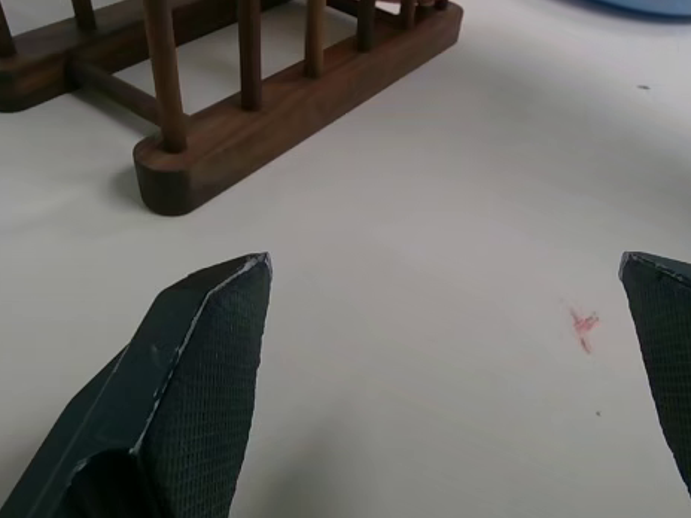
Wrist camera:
(1) Find the distance between the spot at pixel x=139, y=243 and the camera. I need it in cm.
Solution: around 20.1 centimeters
(2) What's the range from the camera to the spot at pixel x=428, y=148? I need it in cm.
Solution: around 25.5 centimeters
(3) Measure the straight-line distance from the spot at pixel x=428, y=148 to the spot at pixel x=32, y=48. I need it in cm.
Solution: around 17.1 centimeters
(4) the spot at pixel x=0, y=127 vs the spot at pixel x=468, y=381, which is further away
Solution: the spot at pixel x=0, y=127
(5) The spot at pixel x=172, y=493 vs the spot at pixel x=63, y=84, which is nearer the lens?
Solution: the spot at pixel x=172, y=493
